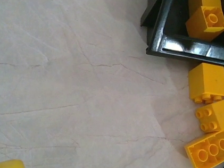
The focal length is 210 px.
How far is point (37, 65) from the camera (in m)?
0.224
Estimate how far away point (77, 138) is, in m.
0.215
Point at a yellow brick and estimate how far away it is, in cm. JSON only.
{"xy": [211, 149], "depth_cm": 23.9}
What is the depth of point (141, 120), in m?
0.241
